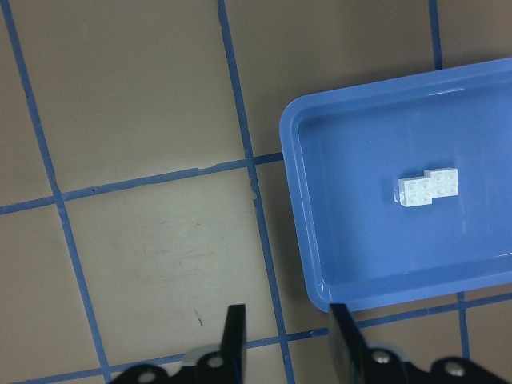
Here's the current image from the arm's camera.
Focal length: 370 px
the tray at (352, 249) left/right from fingers: right: 10.8 centimeters
the tray approach depth from the gripper tips: 31.0 centimeters
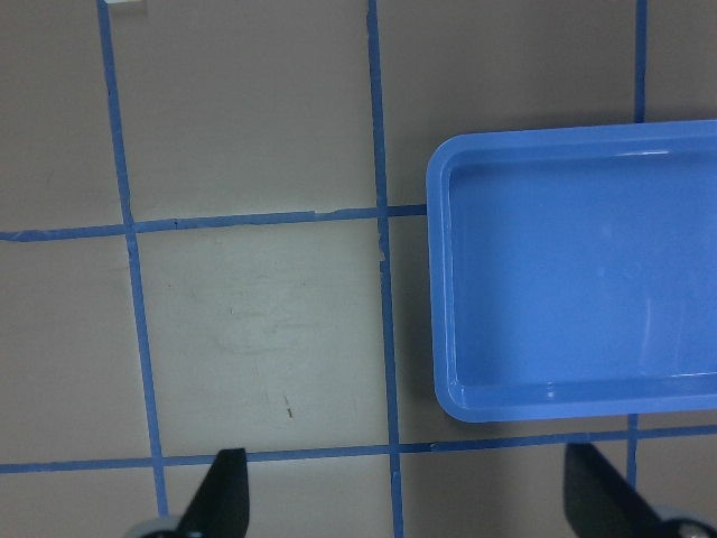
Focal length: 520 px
the tray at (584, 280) left/right from fingers: right: 20.1 centimeters
the tray approach depth from the gripper tips: 34.0 centimeters
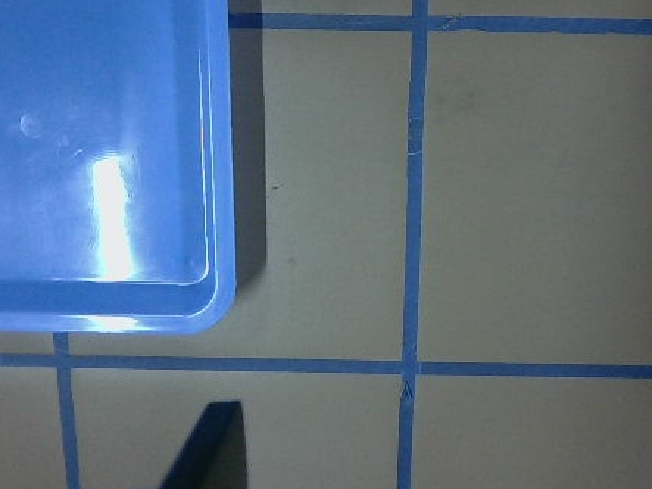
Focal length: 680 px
the tray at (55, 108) left/right from fingers: left: 23.8 centimeters
the tray approach depth from the gripper tips: 29.4 centimeters
